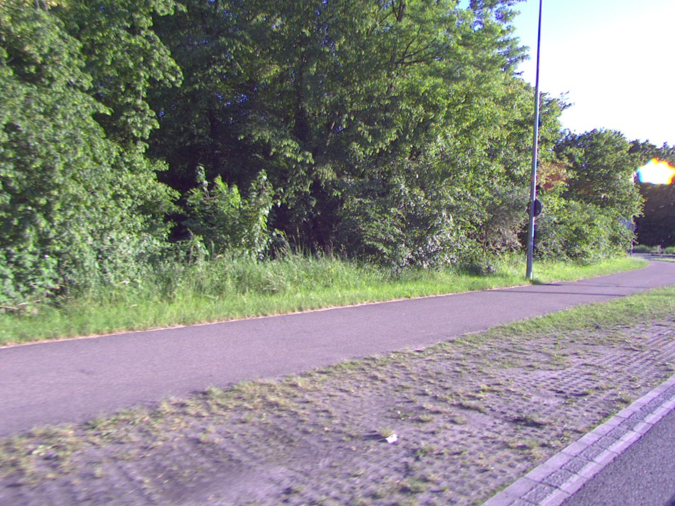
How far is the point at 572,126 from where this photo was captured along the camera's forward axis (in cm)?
3022

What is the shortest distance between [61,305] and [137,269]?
176 centimetres

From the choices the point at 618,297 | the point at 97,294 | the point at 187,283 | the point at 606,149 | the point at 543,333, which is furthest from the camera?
the point at 606,149

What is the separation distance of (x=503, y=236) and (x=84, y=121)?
14.2m

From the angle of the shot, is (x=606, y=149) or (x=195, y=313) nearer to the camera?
(x=195, y=313)

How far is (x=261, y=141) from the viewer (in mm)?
19172

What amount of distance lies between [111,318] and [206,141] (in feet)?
40.3

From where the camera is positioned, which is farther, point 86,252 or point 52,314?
point 86,252

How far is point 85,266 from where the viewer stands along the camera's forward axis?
25.3 feet

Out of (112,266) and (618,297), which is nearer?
(112,266)

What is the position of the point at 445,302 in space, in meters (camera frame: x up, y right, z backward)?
(-1.05, 2.37, -11.08)

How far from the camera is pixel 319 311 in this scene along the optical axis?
921cm

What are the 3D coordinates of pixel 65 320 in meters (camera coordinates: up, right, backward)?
(-0.94, -3.92, -6.83)

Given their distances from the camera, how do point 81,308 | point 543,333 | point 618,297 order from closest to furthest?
point 81,308
point 543,333
point 618,297

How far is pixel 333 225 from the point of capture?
17522 millimetres

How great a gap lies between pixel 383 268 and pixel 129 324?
787 cm

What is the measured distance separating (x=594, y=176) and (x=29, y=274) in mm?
28903

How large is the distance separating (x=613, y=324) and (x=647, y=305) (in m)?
3.30

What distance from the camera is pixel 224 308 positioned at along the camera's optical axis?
27.5 feet

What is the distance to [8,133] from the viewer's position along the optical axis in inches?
278

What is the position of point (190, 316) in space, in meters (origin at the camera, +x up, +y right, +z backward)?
(-0.99, -2.36, -7.75)

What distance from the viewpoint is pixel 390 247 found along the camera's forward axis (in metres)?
13.4

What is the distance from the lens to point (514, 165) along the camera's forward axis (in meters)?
21.3
